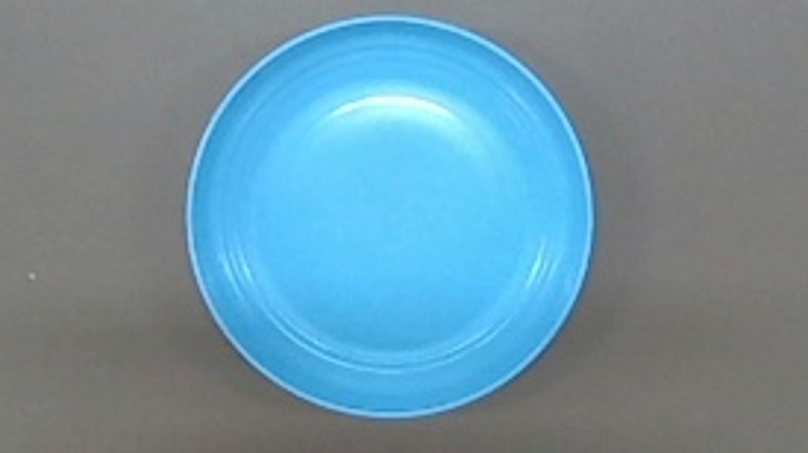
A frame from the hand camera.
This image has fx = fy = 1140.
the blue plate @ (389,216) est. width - 20 cm
